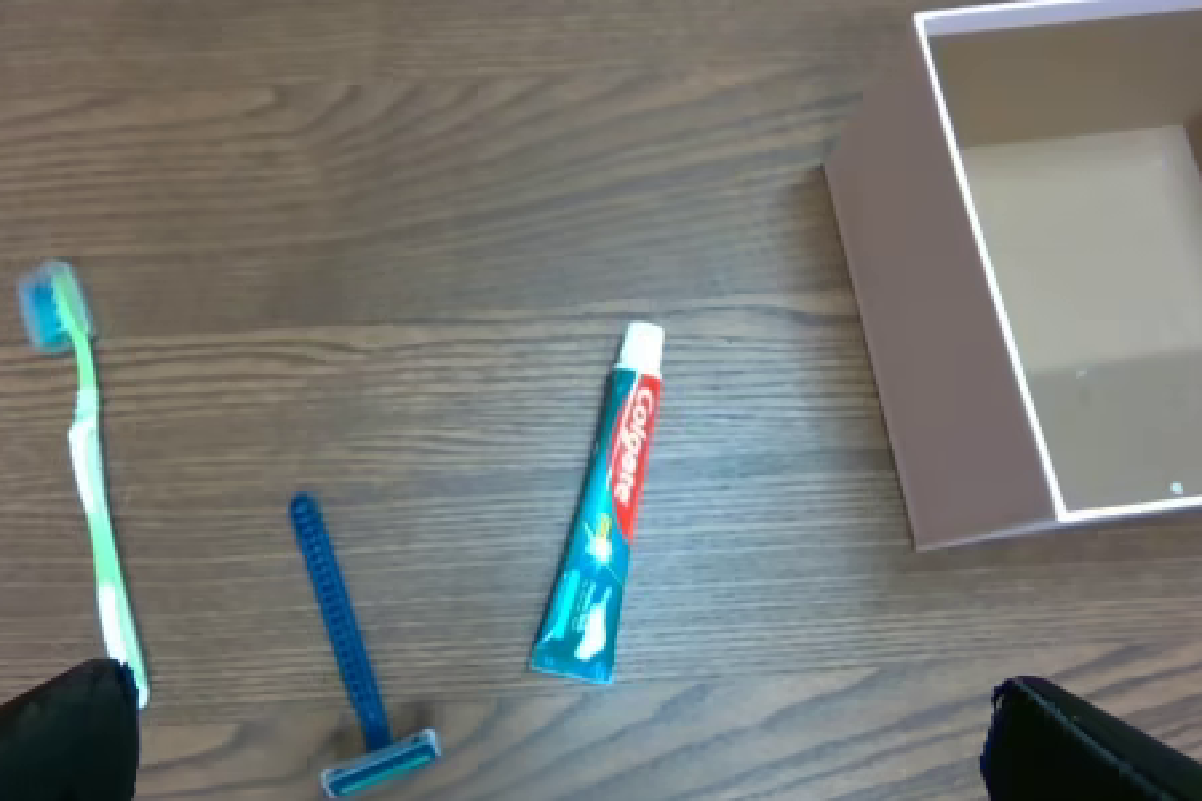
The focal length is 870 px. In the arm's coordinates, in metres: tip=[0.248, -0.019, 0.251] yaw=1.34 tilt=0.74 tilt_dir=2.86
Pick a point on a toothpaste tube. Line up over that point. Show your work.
Toothpaste tube: at (578, 634)
Spot straight below the gripper: (531, 666)
Offset right in the image ≈ 0.019 m
Offset up in the image ≈ 0.013 m
Image right, in the arm's axes = (cos(yaw), sin(yaw)) = (cos(1.34), sin(1.34)) = (0.229, 0.973)
Image up, in the arm's axes = (-sin(yaw), cos(yaw)) = (-0.973, 0.229)
Move = offset right × image right + offset up × image up = 0.019 × (0.229, 0.973) + 0.013 × (-0.973, 0.229) = (-0.008, 0.021) m
Target = tip + move = (0.248, -0.019) + (-0.008, 0.021) = (0.240, 0.002) m
Length of the move = √((-0.008)² + 0.021²) = 0.022 m
Lined up before moving (within 0.02 m)? 0.022 ≥ 0.02, so no
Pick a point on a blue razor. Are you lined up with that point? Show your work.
Blue razor: at (399, 756)
Spot straight below the gripper: (531, 666)
Offset right in the image ≈ -0.048 m
Offset up in the image ≈ -0.033 m
Image right, in the arm's axes = (cos(yaw), sin(yaw)) = (cos(1.34), sin(1.34)) = (0.229, 0.973)
Image up, in the arm's axes = (-sin(yaw), cos(yaw)) = (-0.973, 0.229)
Move = offset right × image right + offset up × image up = -0.048 × (0.229, 0.973) + (-0.033) × (-0.973, 0.229) = (0.021, -0.054) m
Target = tip + move = (0.248, -0.019) + (0.021, -0.054) = (0.269, -0.073) m
Length of the move = √(0.021² + (-0.054)²) = 0.058 m
Lined up (within 0.02 m)? 0.058 ≥ 0.02, so no
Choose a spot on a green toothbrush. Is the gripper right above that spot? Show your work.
Green toothbrush: at (49, 289)
Spot straight below the gripper: (531, 666)
Offset right in the image ≈ -0.208 m
Offset up in the image ≈ 0.150 m
Image right, in the arm's axes = (cos(yaw), sin(yaw)) = (cos(1.34), sin(1.34)) = (0.229, 0.973)
Image up, in the arm's axes = (-sin(yaw), cos(yaw)) = (-0.973, 0.229)
Move = offset right × image right + offset up × image up = -0.208 × (0.229, 0.973) + 0.150 × (-0.973, 0.229) = (-0.194, -0.168) m
Target = tip + move = (0.248, -0.019) + (-0.194, -0.168) = (0.054, -0.187) m
Length of the move = √((-0.194)² + (-0.168)²) = 0.257 m
Lined up (within 0.02 m)? 0.257 ≥ 0.02, so no
